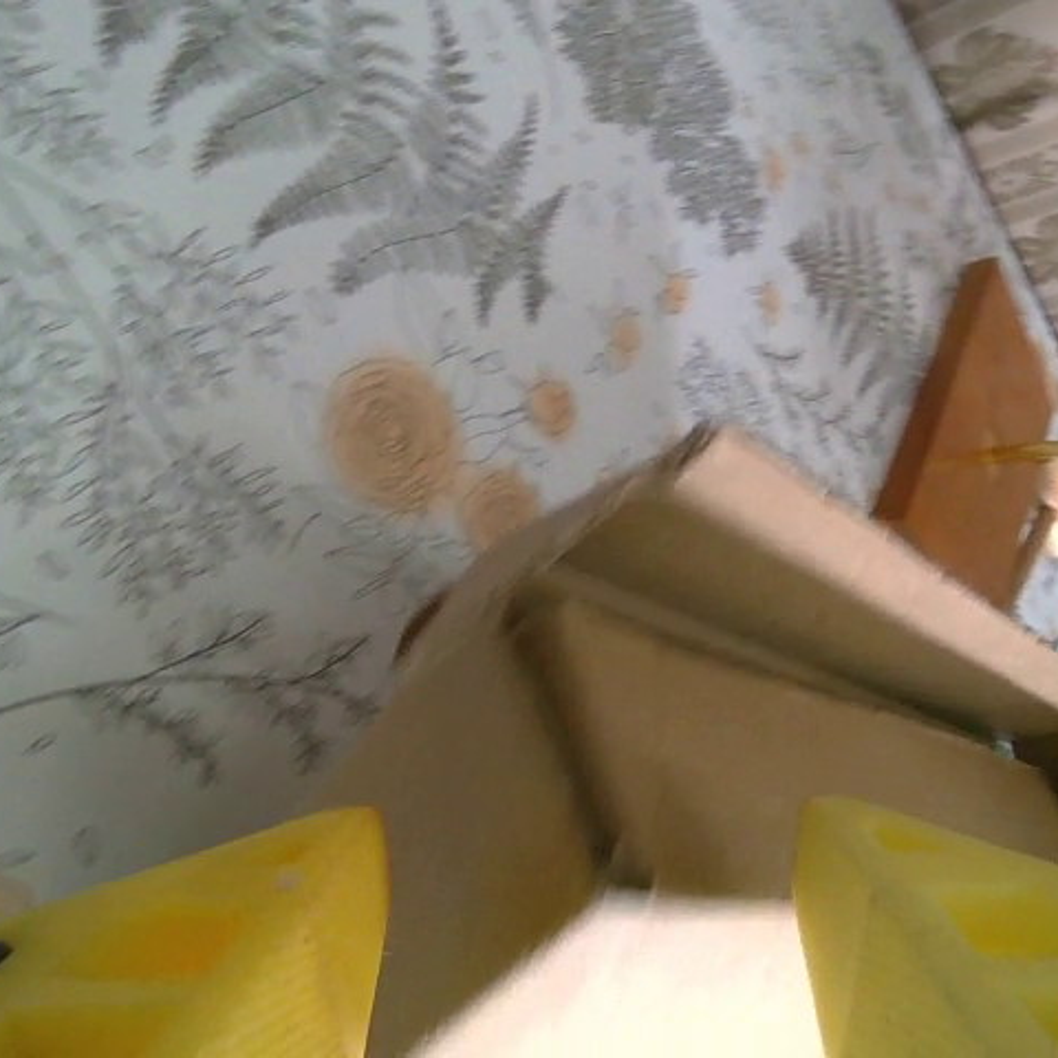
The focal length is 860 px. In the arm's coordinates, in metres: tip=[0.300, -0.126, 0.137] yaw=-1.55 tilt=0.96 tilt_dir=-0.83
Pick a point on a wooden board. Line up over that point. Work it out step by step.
Wooden board: at (962, 508)
Where the gripper would land: (162, 750)
Error right in the image ≈ 0.377 m
Error up in the image ≈ 0.082 m
Image right, in the arm's axes = (cos(yaw), sin(yaw)) = (cos(-1.55), sin(-1.55)) = (0.021, -1.000)
Image up, in the arm's axes = (-sin(yaw), cos(yaw)) = (1.000, 0.021)
Move = error right × image right + error up × image up = 0.377 × (0.021, -1.000) + 0.082 × (1.000, 0.021) = (0.090, -0.375) m
Goal = tip + move = (0.300, -0.126) + (0.090, -0.375) = (0.390, -0.501) m
Length of the move = √(0.090² + (-0.375)²) = 0.386 m
Lined up before the move (within 0.02 m)? 0.386 ≥ 0.02, so no
